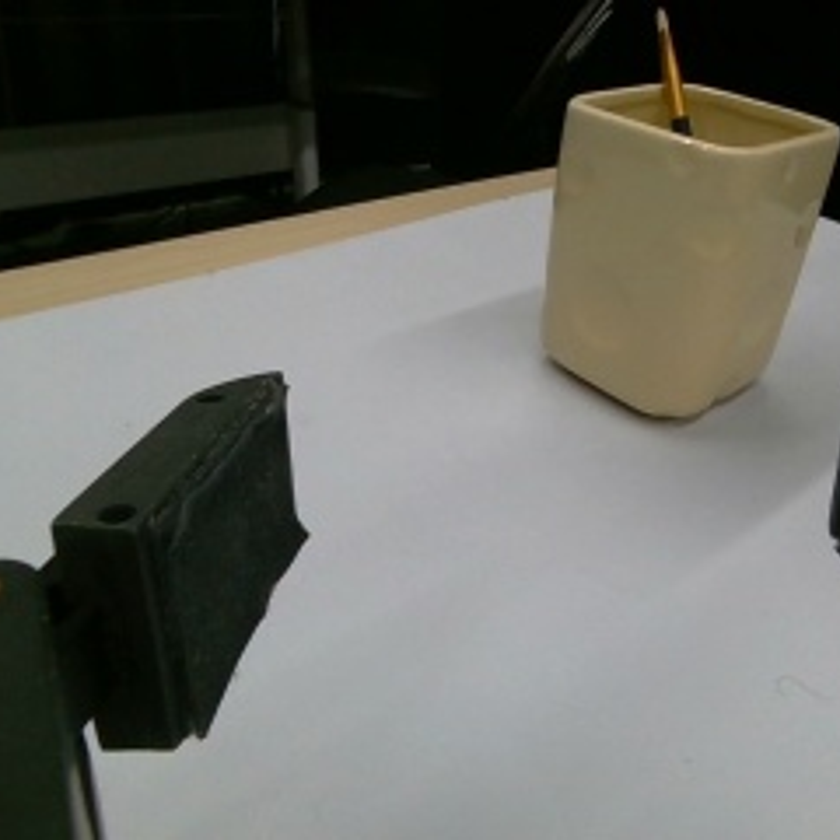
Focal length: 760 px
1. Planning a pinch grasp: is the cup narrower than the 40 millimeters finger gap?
no
